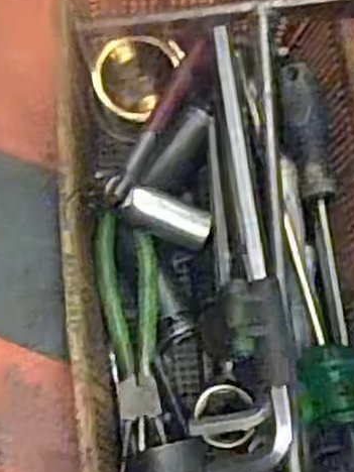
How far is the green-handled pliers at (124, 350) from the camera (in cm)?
40.0
